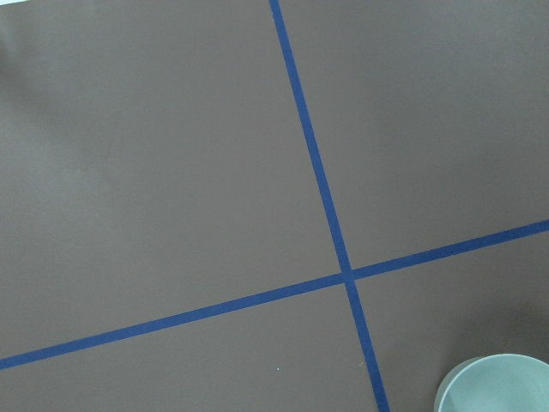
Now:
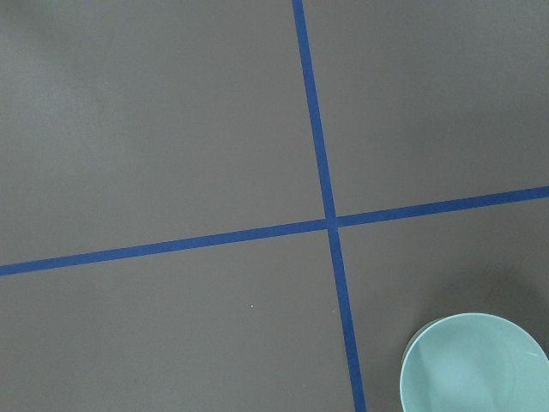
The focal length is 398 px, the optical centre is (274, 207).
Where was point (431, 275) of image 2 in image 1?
[451, 318]
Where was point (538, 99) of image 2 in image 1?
[528, 137]
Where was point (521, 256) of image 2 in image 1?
[535, 290]
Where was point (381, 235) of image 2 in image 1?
[397, 284]
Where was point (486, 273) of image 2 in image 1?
[505, 310]
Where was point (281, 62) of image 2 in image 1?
[281, 126]
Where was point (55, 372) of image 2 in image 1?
out of view
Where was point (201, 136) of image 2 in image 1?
[211, 204]
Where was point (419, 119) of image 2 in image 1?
[418, 168]
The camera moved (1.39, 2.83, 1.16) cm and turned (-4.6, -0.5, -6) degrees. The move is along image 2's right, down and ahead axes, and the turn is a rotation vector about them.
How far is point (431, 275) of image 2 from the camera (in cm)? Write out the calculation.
Same point in image 1: (451, 318)
Lens distortion: small
Corrected for the turn = (451, 318) rotated by (4.6, 0.5, 6) degrees = (441, 302)
Shift in y = 302 - 275 = 27 px
Pixels from centre = 302 - 207 = 95 px
Depth = (focal length * move down - pixels from centre * move ahead) / shift = (398 * 2.83 - 95 * 1.16) / 27 = (1126.34 - 110.2) / 27 = 1016.14 / 27 = 37.6 cm
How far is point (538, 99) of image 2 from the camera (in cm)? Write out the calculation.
Same point in image 1: (528, 137)
Lens distortion: small
Corrected for the turn = (528, 137) rotated by (4.6, 0.5, 6) degrees = (545, 131)
Shift in y = 131 - 99 = 32 px
Pixels from centre = 131 - 207 = -76 px
Depth = (focal length * move down - pixels from centre * move ahead) / shift = (398 * 2.83 - (-76) * 1.16) / 32 = (1126.34 - (-88.16)) / 32 = 1214.5 / 32 = 38.0 cm
